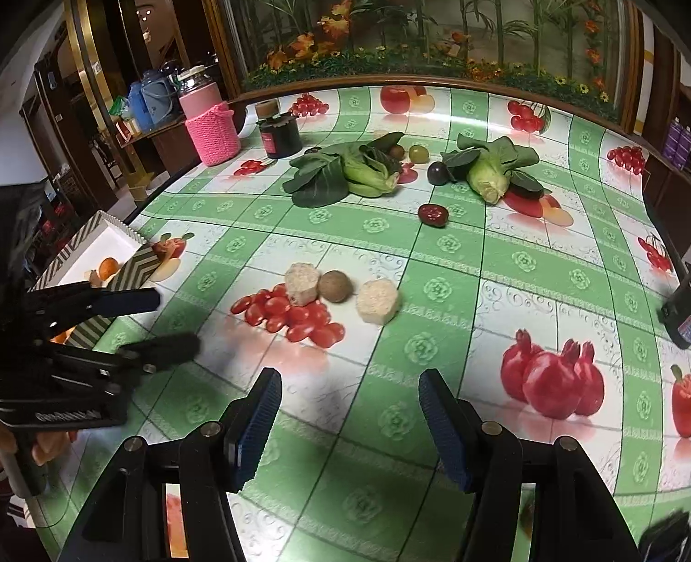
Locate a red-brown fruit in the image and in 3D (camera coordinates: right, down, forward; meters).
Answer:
(433, 214), at (0.076, -0.059, 0.233)

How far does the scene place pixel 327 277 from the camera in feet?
0.640

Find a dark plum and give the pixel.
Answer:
(438, 173)

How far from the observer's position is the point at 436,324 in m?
0.182

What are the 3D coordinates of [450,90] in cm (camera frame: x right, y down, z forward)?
(15.9, -29.8, 34.4)

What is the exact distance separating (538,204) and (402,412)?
0.272 m

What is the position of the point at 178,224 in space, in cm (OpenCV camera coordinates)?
(-22.2, -7.9, 32.5)

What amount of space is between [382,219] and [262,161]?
0.835ft

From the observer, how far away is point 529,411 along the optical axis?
5.19 inches

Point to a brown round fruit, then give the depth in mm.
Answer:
[335,286], 191 mm

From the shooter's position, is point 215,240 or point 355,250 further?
point 215,240

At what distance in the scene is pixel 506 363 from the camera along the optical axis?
155 millimetres

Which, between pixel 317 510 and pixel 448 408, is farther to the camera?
pixel 317 510

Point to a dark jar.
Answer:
(280,136)

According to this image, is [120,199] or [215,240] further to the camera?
[120,199]

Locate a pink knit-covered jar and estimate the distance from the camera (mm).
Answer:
(210, 127), 380 mm

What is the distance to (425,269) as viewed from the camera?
214 millimetres

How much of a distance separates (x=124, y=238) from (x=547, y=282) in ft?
1.624

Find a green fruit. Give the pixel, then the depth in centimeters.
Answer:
(418, 154), 32.0 centimeters

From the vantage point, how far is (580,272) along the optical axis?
19.0 centimetres

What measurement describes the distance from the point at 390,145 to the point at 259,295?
241 mm

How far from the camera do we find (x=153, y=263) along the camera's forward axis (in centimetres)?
26.4

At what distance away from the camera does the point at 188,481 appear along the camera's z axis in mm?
48
